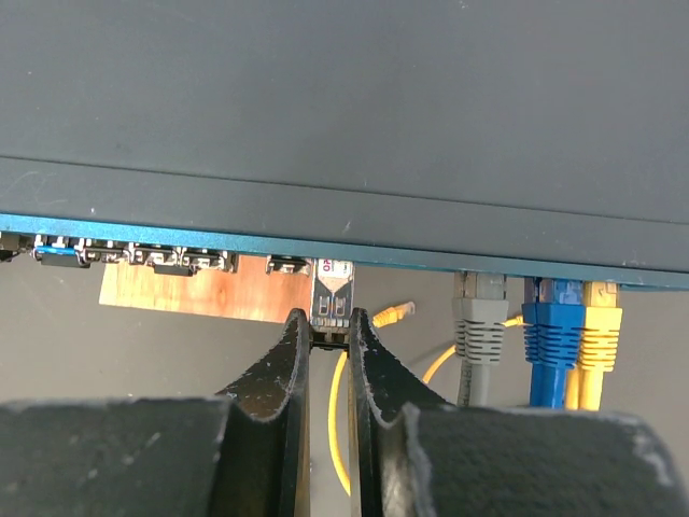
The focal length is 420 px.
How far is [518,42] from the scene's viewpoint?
0.443 feet

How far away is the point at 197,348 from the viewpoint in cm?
40.3

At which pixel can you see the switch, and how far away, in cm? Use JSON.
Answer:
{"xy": [345, 108], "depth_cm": 12.8}

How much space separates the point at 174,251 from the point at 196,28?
0.067m

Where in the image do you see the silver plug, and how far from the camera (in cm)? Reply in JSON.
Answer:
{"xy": [332, 289], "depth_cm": 13.1}

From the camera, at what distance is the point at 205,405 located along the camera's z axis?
3.5cm

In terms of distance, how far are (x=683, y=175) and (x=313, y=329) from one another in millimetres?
131

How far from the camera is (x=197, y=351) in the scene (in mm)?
402

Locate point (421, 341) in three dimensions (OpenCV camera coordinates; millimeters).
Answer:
(76, 79, 418)

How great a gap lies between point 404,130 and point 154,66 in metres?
0.076

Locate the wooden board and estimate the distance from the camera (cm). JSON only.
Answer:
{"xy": [195, 294], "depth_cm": 40.0}

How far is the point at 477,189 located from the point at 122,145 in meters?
0.106

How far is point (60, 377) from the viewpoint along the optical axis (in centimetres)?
39.2

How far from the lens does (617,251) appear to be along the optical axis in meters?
0.133

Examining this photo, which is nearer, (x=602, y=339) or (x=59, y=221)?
(x=59, y=221)

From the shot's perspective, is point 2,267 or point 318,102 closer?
point 318,102

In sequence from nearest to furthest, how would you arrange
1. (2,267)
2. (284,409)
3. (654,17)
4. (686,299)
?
(284,409), (654,17), (2,267), (686,299)

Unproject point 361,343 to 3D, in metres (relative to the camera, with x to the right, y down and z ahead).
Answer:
(0.004, 0.021, 0.108)

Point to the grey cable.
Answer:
(479, 324)

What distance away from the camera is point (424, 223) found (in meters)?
0.128

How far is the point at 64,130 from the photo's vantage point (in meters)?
0.119
